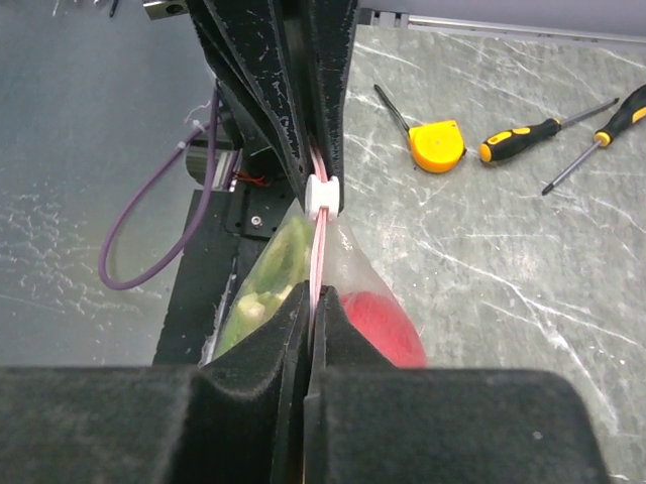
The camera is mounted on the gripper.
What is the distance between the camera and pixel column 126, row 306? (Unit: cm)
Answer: 44.7cm or so.
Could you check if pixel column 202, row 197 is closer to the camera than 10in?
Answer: No
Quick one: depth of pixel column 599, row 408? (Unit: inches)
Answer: Roughly 15.6in from the viewpoint.
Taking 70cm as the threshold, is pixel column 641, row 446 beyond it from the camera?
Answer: No
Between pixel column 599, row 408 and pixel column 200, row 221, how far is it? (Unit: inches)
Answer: Around 17.1in, point to point.
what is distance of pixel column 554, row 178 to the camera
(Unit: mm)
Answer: I'd estimate 488mm.
